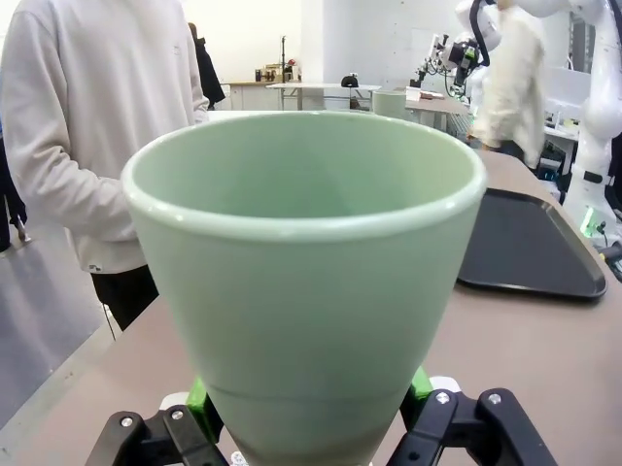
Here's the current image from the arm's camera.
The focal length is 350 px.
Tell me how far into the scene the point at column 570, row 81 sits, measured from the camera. Close to 171.9 centimetres.
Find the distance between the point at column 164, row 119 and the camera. I'd say 57.6 centimetres.
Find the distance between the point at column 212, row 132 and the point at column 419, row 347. approx 8.0 centimetres
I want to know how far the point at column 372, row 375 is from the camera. Somewhere near 7.0 centimetres.
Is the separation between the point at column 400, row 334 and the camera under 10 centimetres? yes
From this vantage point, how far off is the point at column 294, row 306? Roughly 5.7 centimetres.
